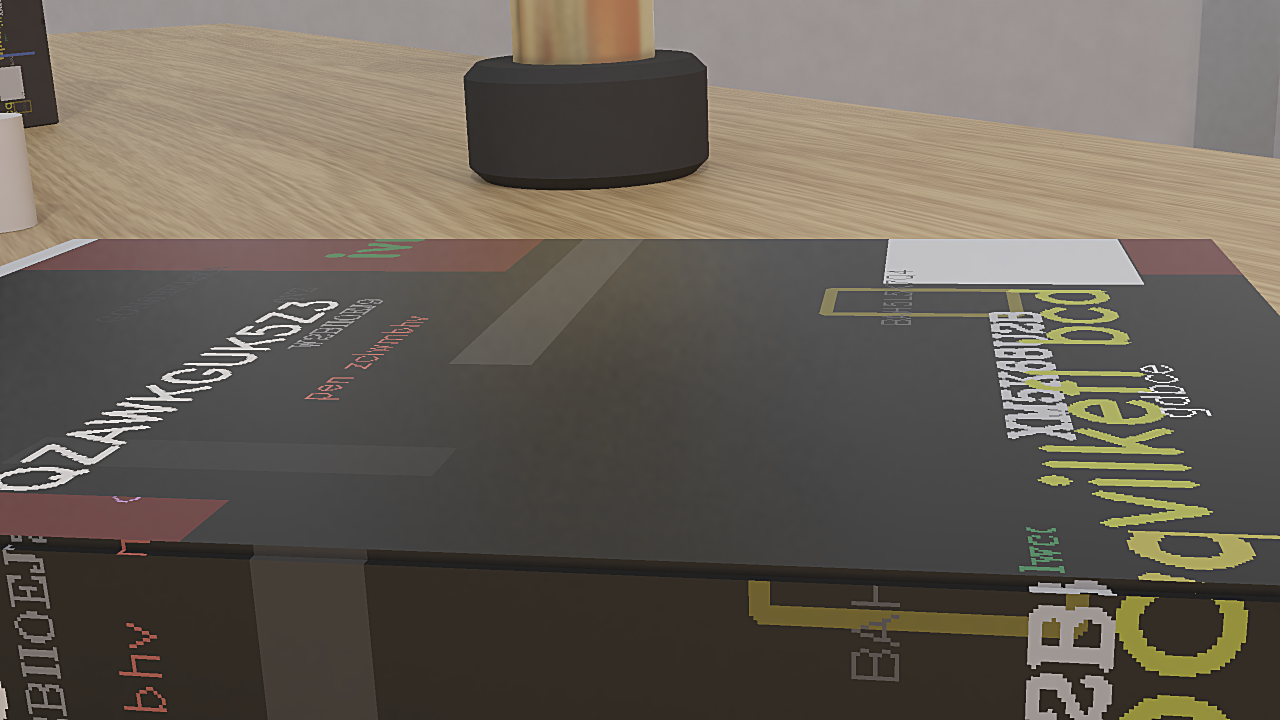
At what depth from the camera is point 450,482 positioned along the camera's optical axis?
147 millimetres

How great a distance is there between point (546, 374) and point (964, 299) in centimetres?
6.4

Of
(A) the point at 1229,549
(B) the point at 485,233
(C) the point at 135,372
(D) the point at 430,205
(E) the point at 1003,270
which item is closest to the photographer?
(A) the point at 1229,549

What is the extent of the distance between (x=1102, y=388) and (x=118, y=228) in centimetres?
30.8

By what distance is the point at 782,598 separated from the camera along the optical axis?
12.4 centimetres

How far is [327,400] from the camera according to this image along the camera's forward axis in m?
0.174

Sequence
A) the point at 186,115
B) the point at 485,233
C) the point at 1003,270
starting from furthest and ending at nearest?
the point at 186,115
the point at 485,233
the point at 1003,270

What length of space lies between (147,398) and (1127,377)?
0.113 meters

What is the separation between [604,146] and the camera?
1.418ft

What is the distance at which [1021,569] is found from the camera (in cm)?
12.2

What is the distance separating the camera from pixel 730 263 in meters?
0.238

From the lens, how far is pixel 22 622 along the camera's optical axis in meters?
0.139

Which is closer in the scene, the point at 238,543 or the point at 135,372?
the point at 238,543

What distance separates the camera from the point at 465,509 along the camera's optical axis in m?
0.140

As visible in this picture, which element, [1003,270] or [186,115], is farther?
[186,115]

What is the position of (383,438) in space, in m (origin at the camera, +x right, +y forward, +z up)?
(-0.027, 0.160, -0.008)

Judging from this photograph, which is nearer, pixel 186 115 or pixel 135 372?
pixel 135 372

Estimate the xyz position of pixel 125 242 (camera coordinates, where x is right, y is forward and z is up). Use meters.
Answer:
(-0.093, 0.274, 0.021)

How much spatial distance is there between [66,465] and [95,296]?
82 mm

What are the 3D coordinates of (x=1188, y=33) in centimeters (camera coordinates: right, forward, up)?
(99.2, 273.7, 59.1)

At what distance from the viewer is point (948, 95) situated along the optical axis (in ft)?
9.705

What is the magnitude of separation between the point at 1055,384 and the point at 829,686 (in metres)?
0.059
